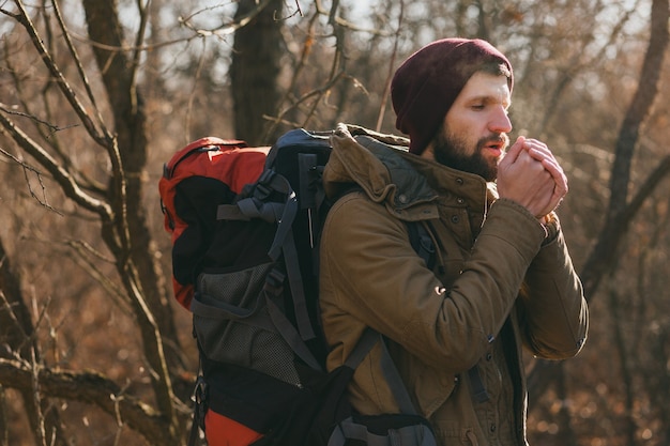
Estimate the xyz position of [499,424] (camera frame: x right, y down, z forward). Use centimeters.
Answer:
(45, 55, 244)

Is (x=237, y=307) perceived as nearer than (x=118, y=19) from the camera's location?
Yes

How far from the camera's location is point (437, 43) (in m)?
2.65

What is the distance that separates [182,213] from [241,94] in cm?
242

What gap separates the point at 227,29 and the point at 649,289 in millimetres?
5261

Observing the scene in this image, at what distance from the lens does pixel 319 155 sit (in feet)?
8.53

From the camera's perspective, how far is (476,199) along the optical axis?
2453mm

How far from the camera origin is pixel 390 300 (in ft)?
7.32

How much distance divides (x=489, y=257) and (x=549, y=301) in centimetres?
38

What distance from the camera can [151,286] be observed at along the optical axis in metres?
4.39

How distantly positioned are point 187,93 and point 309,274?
6.69 metres

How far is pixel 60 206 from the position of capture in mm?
7746

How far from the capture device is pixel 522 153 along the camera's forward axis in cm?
244

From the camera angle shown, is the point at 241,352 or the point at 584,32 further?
the point at 584,32

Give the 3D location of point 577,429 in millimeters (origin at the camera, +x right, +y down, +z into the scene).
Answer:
(2259, 1925, 8258)

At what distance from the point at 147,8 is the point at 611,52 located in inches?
201

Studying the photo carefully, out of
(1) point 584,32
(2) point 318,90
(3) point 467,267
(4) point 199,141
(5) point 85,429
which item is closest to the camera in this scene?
(3) point 467,267

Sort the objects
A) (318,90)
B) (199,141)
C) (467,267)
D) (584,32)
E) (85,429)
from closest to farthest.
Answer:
(467,267)
(199,141)
(318,90)
(584,32)
(85,429)

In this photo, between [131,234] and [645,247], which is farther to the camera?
[645,247]

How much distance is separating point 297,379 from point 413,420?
0.35m

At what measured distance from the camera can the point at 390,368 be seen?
7.58ft

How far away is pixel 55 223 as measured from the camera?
7805mm

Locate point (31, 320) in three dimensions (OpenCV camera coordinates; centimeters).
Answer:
(-140, 45, 408)
